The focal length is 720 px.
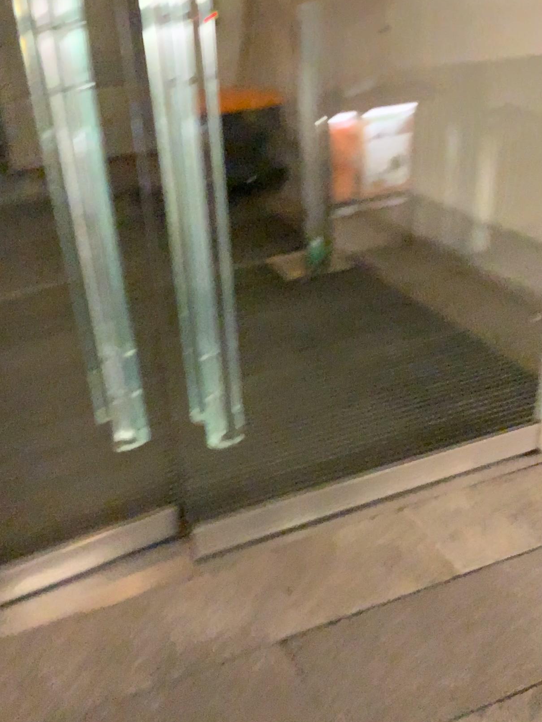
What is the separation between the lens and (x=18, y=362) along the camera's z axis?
11.0ft

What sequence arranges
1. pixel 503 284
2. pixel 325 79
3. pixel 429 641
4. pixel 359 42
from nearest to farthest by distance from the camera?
1. pixel 429 641
2. pixel 503 284
3. pixel 359 42
4. pixel 325 79

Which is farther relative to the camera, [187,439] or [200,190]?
[187,439]

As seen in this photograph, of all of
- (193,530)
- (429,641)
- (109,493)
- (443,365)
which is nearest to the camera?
(429,641)

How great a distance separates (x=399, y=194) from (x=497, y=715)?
3314 mm

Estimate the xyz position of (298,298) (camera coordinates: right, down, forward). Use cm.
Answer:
(15, -33, 386)

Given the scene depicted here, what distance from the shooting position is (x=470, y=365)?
10.2 ft

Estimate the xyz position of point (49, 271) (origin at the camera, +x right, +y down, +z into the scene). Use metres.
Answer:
(-1.39, -0.56, 4.47)

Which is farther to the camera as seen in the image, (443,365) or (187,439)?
(443,365)

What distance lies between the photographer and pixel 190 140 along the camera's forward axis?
157 centimetres

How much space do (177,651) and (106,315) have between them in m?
0.88

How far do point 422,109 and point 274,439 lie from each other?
2216 mm

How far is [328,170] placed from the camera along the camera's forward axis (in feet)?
16.1

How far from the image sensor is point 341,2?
171 inches

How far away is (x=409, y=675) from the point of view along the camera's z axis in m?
1.74

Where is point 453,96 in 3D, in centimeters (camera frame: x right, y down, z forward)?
(92, -133, 366)

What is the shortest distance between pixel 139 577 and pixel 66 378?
136 cm

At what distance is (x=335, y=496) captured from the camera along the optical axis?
7.37 feet

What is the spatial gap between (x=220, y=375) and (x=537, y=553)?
1044 mm

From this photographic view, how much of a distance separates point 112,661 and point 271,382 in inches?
57.8

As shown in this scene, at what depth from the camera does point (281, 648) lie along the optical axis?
182cm

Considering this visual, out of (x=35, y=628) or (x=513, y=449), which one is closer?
(x=35, y=628)

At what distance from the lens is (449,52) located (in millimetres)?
3601
